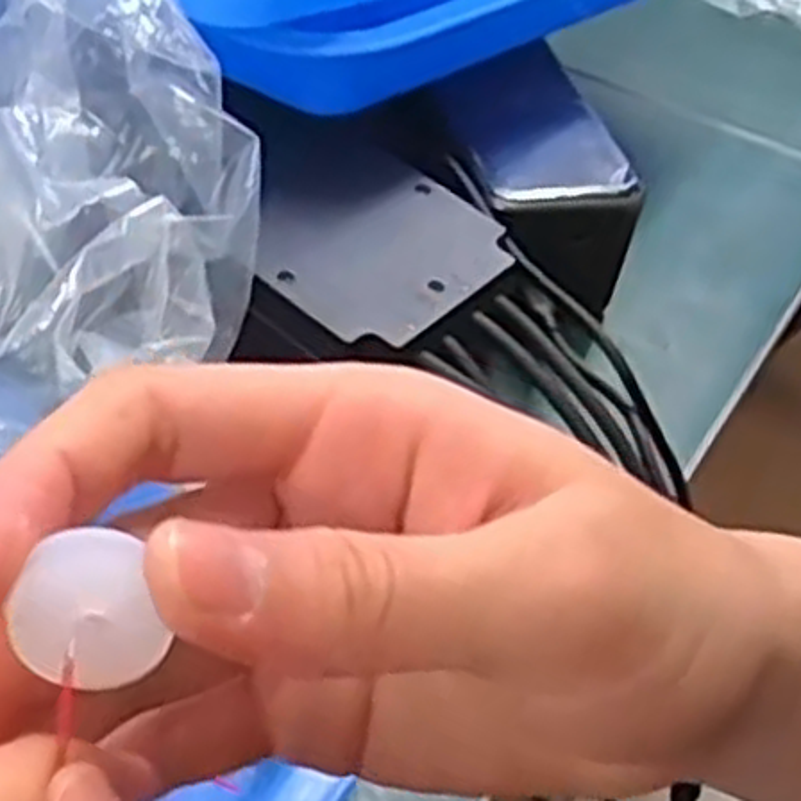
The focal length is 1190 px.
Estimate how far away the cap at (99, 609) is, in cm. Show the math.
Edge pixels: (6, 633), (173, 633)
True size: about 2.1 cm
Size in the image = 173 - 6 = 167 px
Depth = focal length * true size / size in the image = 1190 * 2.1 / 167 = 15.0 cm
